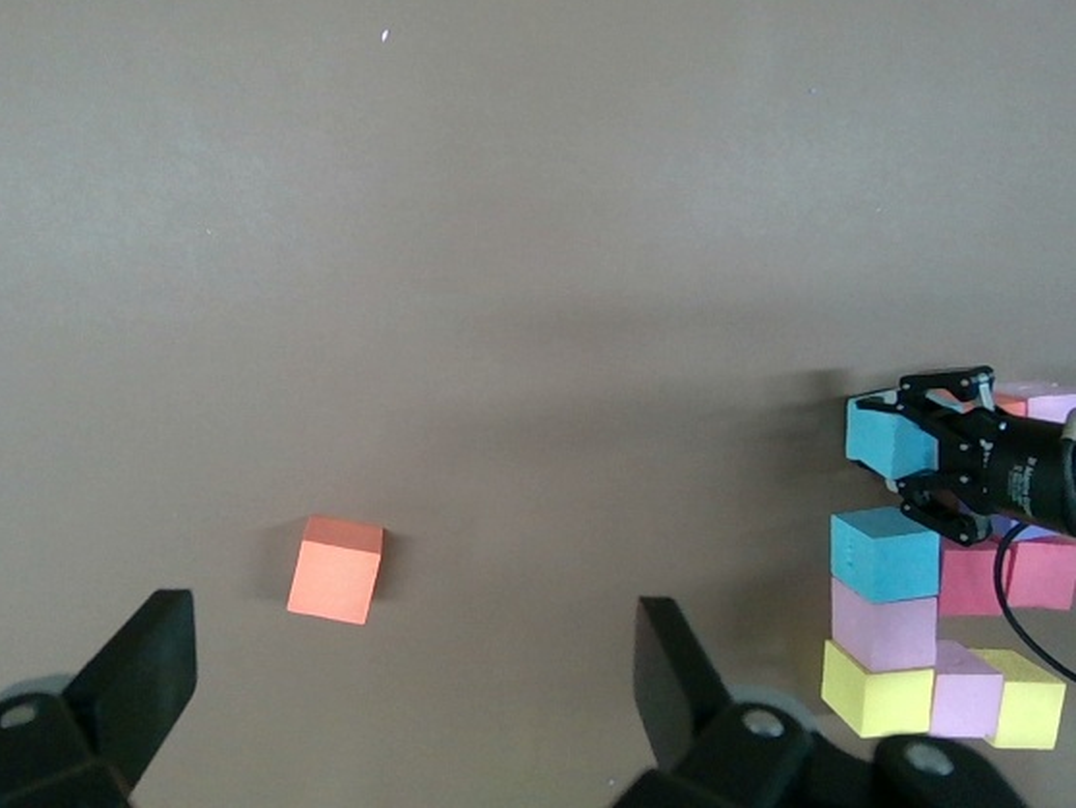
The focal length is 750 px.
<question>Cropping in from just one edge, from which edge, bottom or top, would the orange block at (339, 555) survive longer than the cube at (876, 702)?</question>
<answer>bottom</answer>
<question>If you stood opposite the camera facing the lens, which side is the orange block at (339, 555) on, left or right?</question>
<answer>right</answer>
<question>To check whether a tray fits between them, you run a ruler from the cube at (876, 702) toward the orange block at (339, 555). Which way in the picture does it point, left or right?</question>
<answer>left</answer>
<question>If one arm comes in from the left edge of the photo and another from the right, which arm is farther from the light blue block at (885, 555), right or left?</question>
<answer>left</answer>
